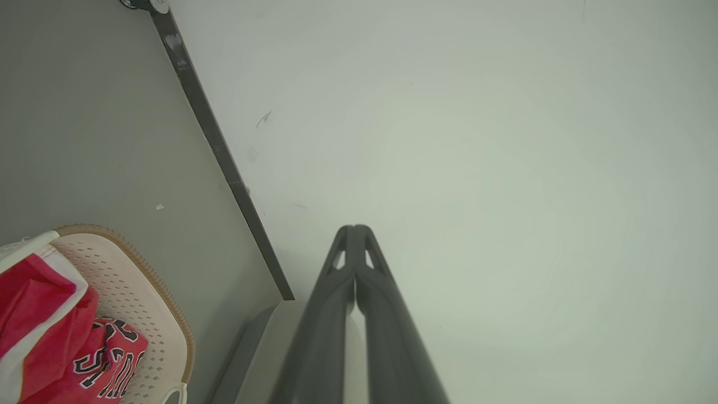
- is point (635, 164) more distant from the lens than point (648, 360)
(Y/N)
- N
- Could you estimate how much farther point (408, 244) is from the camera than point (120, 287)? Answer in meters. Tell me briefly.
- Compared with point (120, 287), point (408, 244) is farther from the lens by 0.492 m.
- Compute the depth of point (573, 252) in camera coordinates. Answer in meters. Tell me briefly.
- In camera coordinates, point (573, 252) has a depth of 0.768 m.
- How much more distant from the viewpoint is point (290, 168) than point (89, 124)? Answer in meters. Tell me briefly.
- Measured from the camera, point (290, 168) sits behind point (89, 124) by 0.323 m.
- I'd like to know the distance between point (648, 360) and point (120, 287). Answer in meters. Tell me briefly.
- The Euclidean distance from point (648, 360) to point (120, 287) measures 1.358 m.
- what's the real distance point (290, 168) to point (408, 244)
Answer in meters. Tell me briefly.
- The Euclidean distance from point (290, 168) to point (408, 244) measures 0.422 m.
